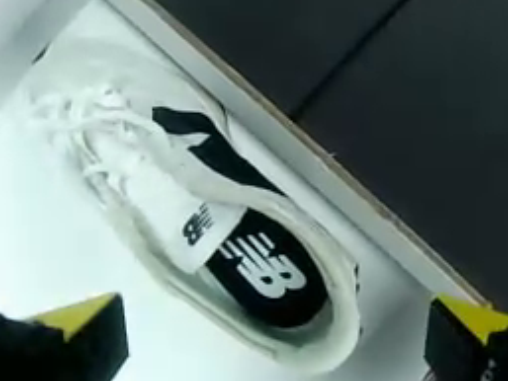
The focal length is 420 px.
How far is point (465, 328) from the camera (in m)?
0.080
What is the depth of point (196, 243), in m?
0.221
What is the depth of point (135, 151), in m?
0.235
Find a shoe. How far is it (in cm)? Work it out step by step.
Location: (220, 235)
Edge pixels: (138, 257), (248, 160)
Size in pixels = sqrt((248 - 138)**2 + (257 - 160)**2) = 147 px
Real size ~ 8.5 cm
Distance = focal length * real size / size in pixels = 420 * 8.5 / 147 = 24.3 cm
